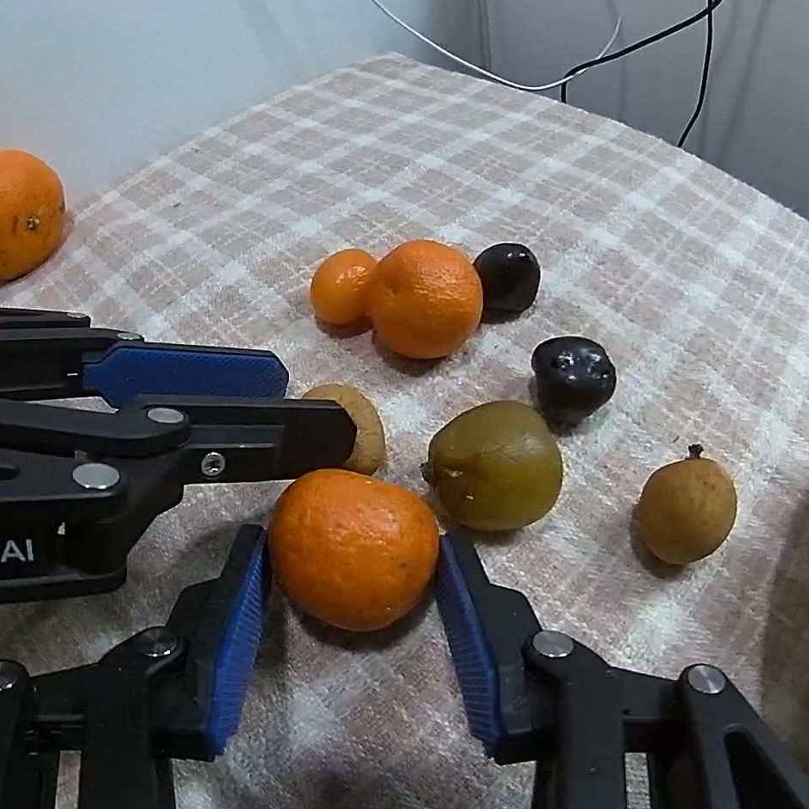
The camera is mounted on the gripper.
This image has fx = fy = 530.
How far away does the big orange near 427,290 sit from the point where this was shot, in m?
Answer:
About 0.152 m
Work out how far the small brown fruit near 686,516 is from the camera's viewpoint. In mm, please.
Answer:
About 106 mm
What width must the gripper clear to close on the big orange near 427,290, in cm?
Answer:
About 3.5 cm
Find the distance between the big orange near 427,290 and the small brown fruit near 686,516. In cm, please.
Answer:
About 9.5 cm
